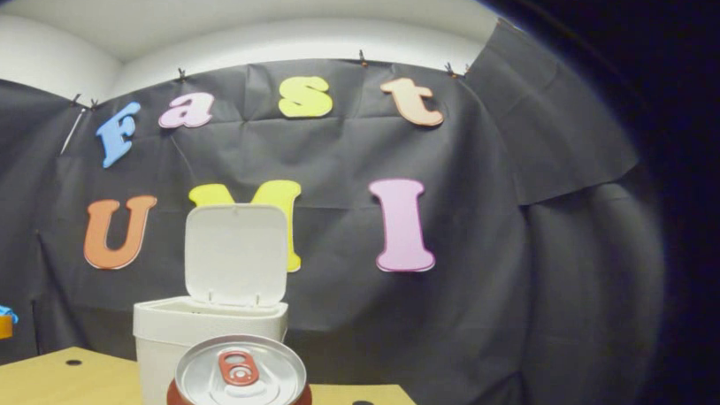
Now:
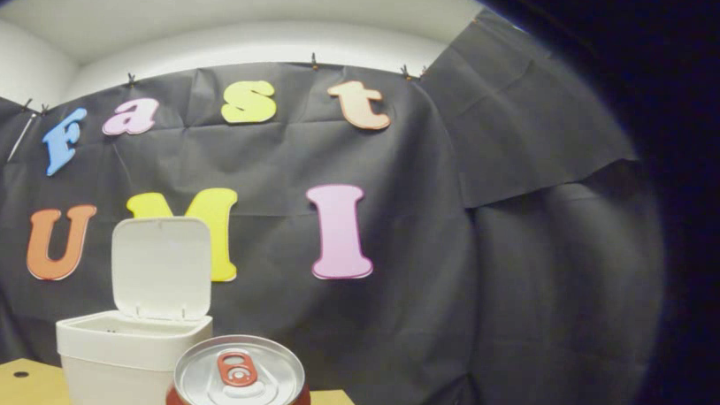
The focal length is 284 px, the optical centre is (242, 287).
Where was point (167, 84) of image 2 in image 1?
[220, 79]
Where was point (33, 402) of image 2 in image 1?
[84, 390]
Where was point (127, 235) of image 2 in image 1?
[202, 221]
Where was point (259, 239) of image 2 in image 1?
[323, 231]
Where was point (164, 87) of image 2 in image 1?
[217, 82]
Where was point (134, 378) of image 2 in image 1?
hidden
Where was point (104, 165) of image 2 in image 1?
[163, 157]
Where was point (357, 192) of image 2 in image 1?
[418, 186]
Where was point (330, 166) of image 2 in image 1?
[390, 161]
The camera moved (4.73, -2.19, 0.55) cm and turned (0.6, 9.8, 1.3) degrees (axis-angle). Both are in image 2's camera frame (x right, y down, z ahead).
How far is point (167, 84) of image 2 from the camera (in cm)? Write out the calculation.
Match in image 1: (220, 79)
Lens distortion: too large to triangulate
Depth ≈ 84.7 cm
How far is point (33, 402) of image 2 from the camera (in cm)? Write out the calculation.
Match in image 1: (84, 390)
Lens distortion: too large to triangulate
Depth ≈ 53.5 cm
